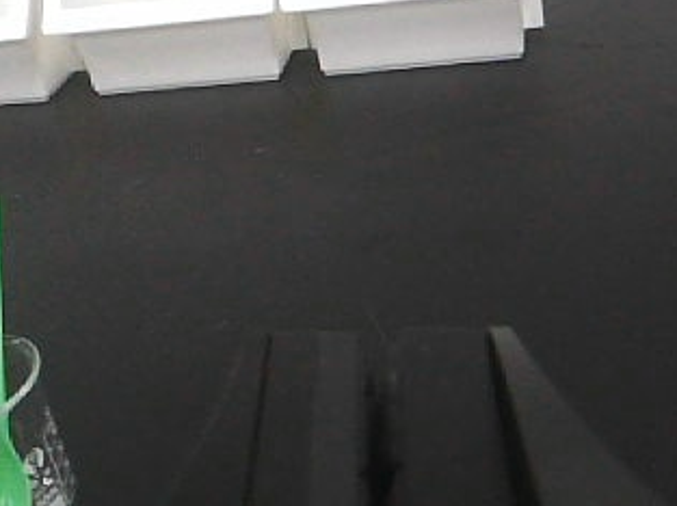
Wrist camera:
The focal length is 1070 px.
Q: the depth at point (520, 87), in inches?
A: 23.8
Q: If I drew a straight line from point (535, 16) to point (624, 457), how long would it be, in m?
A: 0.386
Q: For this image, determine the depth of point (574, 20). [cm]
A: 67.9
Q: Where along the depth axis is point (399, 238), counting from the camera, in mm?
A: 487
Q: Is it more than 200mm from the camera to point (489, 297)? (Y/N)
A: Y
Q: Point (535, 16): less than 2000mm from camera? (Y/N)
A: Y
